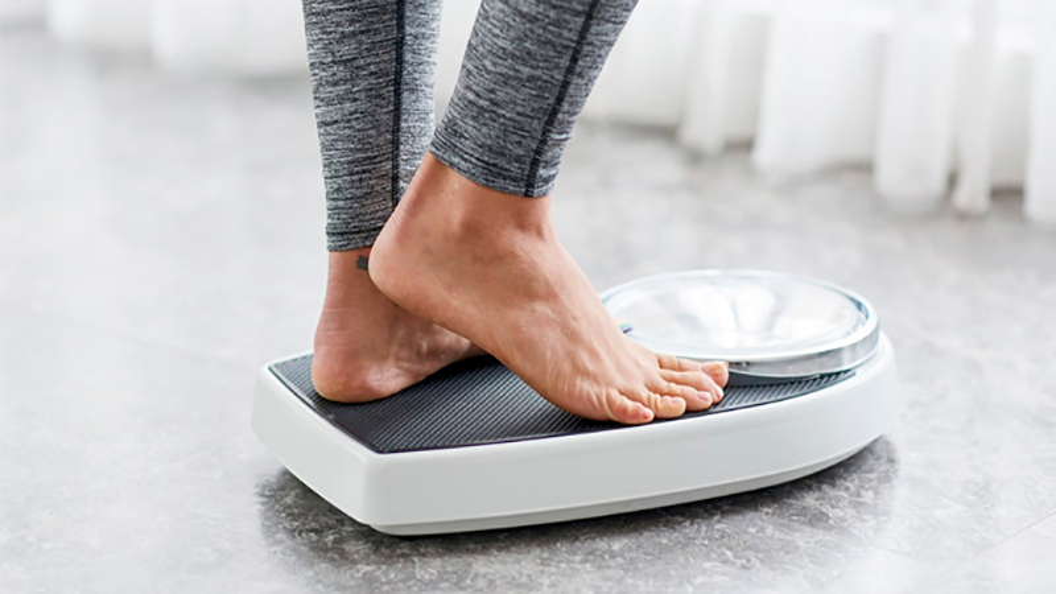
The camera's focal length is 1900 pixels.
length the round glass dial cover please
Roughly is fine.
=> My estimate is 19 cm.
Guess the length of the black rubber mat on scale @ (485, 407). Roughly is fine.
=> It's 34 cm long.
